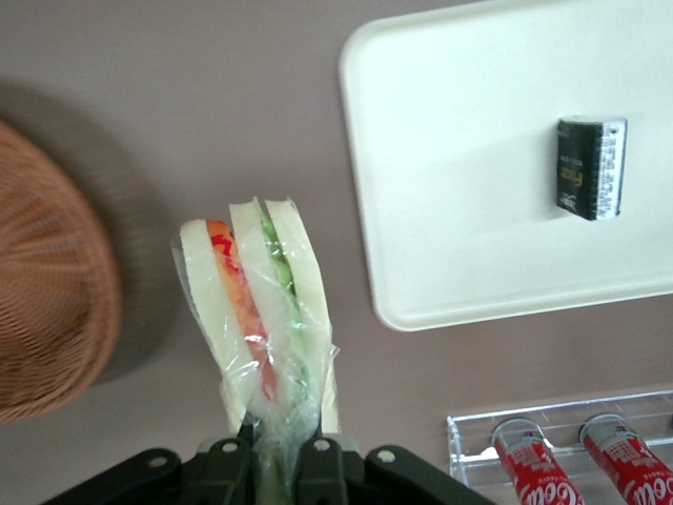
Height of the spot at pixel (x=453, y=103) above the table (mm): 0
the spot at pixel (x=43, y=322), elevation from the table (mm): 17
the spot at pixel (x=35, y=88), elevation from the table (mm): 0
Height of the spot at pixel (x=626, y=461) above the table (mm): 60
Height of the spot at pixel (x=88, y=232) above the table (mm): 56
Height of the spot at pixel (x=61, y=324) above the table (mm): 18
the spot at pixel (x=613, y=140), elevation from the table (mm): 54
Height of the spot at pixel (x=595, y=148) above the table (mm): 53
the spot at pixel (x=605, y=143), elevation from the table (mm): 55
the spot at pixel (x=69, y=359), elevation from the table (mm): 31
